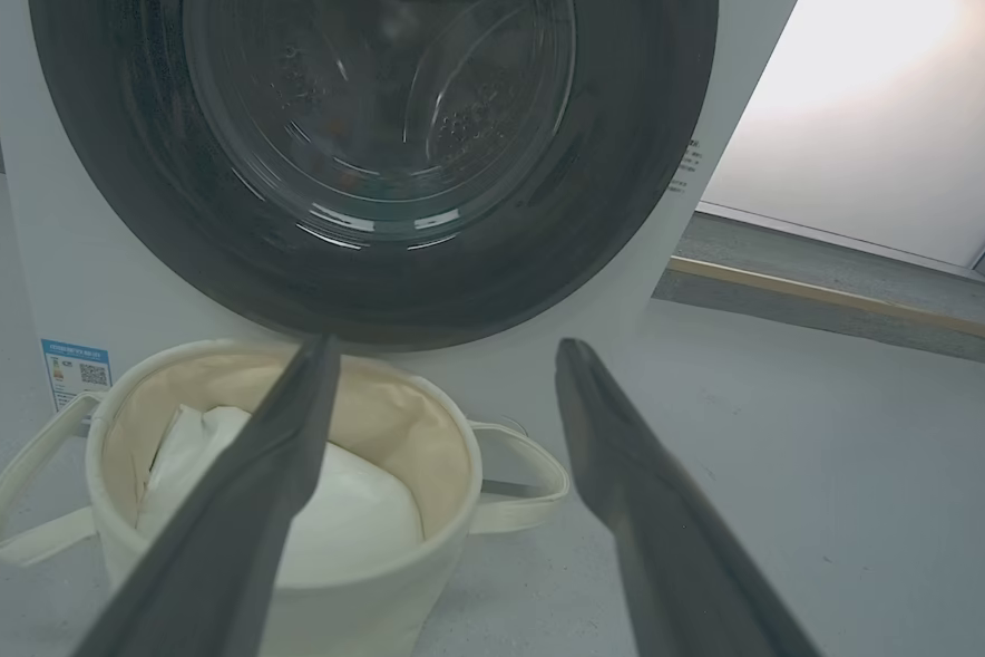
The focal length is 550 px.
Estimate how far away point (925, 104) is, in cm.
143.2
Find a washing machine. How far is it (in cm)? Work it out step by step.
Position in the image: (372, 112)
Endpoints: (8, 177), (708, 177)
Size in the image = 708 - 8 = 700 px
True size ≈ 60.0 cm
Distance from the camera = focal length · true size / size in the image = 550 · 60.0 / 700 = 47.1 cm
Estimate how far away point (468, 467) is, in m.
0.471
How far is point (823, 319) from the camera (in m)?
1.398
